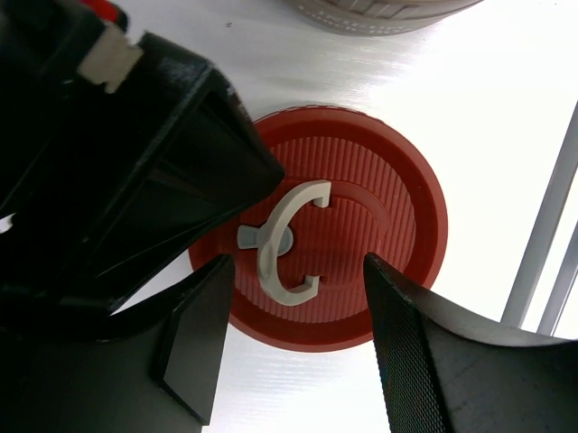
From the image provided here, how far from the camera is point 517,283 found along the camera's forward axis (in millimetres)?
184

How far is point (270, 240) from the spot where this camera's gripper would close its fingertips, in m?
0.01

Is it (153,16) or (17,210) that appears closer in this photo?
(17,210)

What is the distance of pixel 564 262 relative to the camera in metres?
0.18

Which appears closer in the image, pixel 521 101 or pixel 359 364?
pixel 521 101

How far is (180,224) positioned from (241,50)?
0.279 feet

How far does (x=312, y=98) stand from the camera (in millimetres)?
153

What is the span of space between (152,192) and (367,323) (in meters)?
0.13

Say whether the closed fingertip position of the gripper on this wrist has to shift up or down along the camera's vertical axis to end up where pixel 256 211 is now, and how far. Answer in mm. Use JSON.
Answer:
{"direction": "up", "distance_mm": 22}

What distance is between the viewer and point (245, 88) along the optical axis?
0.15 metres

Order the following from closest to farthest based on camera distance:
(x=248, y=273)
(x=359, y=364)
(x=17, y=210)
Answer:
(x=17, y=210), (x=248, y=273), (x=359, y=364)

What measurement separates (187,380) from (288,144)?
0.10 meters

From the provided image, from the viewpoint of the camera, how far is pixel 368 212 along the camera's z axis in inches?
6.21

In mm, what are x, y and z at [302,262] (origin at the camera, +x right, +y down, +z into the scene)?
(4, 21, 164)

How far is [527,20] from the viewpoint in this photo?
0.479 ft

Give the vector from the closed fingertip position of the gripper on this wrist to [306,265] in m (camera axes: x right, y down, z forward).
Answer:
(0.005, 0.003, 0.015)

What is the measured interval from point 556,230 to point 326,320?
0.12m

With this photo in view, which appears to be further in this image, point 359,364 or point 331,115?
point 359,364

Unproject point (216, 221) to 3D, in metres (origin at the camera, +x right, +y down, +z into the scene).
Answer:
(-0.025, 0.001, 0.115)

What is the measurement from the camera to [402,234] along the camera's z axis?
0.534ft

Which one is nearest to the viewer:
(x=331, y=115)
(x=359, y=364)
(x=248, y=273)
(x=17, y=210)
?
(x=17, y=210)

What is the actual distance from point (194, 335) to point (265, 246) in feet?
0.19

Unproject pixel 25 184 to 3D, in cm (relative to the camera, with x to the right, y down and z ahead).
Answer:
(-5.0, -0.6, 6.5)

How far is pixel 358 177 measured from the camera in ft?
0.50

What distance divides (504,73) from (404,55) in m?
0.04

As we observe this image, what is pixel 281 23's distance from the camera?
14.4 centimetres

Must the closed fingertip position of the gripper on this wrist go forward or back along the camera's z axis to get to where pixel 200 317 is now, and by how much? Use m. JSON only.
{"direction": "back", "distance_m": 0.047}
